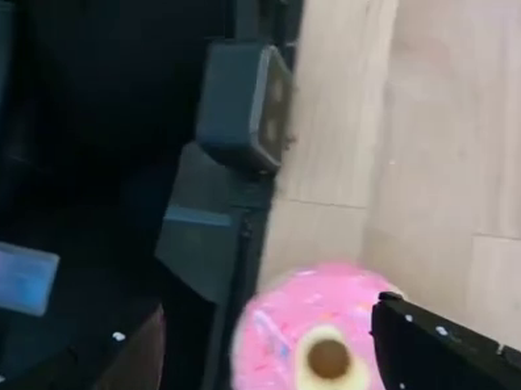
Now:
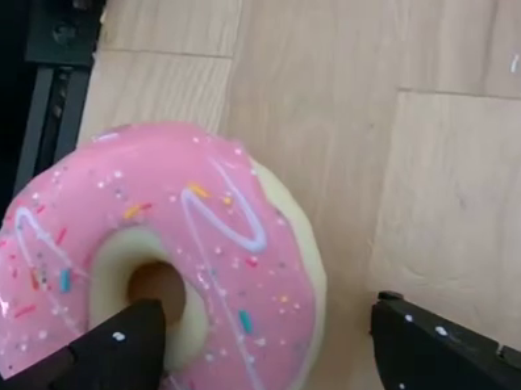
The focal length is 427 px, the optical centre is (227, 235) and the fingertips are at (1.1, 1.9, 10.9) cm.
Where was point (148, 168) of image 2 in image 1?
[337, 290]
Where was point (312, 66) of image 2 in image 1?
[420, 216]
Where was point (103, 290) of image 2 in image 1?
[303, 357]
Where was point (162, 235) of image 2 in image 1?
[342, 330]
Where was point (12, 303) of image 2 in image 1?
[252, 363]
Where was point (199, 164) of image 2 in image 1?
[366, 289]
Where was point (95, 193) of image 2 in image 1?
[304, 305]
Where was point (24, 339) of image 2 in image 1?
[260, 384]
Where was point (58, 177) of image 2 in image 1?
[285, 295]
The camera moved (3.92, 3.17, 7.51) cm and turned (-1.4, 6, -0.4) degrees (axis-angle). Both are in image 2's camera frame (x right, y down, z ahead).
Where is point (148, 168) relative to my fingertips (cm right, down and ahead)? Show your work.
Same point in image 1: (337, 290)
Lens distortion: small
Without the rotation = (337, 290) rotated by (1.4, -6, 0.4) degrees = (290, 279)
Disparity in x = 290 - 148 = 142 px
Pixels from centre = 290 - 227 = 63 px
Depth = (focal length · move right - pixels from centre · move ahead) / disparity = (427 · 3.92 - 63 · 7.51) / 142 = (1673.84 - 473.13) / 142 = 1200.71 / 142 = 8.5 cm
Right of the camera = (x - centre x) · depth / focal length = (148 - 227) · 8.5 / 427 = -1.6 cm
Down from the camera = (y - centre y) · depth / focal length = (168 - 235) · 8.5 / 427 = -1.3 cm
Offset = (right, down, depth) - fingertips = (-1.6, -1.3, 8.5) - (1.1, 1.9, 10.9) = (-2.7, -3.2, -2.4) cm
Between the fingers? no
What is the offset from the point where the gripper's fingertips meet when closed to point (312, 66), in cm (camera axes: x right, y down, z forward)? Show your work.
Same point in image 1: (420, 216)
Lens distortion: small
Without the rotation = (420, 216) rotated by (1.4, -6, 0.4) degrees = (369, 208)
Disparity in y = 208 - 66 = 142 px
Pixels from centre = 208 - 235 = -27 px
Depth = (focal length · move down - pixels from centre · move ahead) / disparity = (427 · 3.17 - (-27) · 7.51) / 142 = (1353.59 - (-202.77)) / 142 = 1556.36 / 142 = 11.0 cm
Right of the camera = (x - centre x) · depth / focal length = (312 - 227) · 11.0 / 427 = 2.2 cm
Down from the camera = (y - centre y) · depth / focal length = (66 - 235) · 11.0 / 427 = -4.4 cm
Offset = (right, down, depth) - fingertips = (2.2, -4.4, 11.0) - (1.1, 1.9, 10.9) = (1.1, -6.3, 0.1) cm
Between the fingers? no
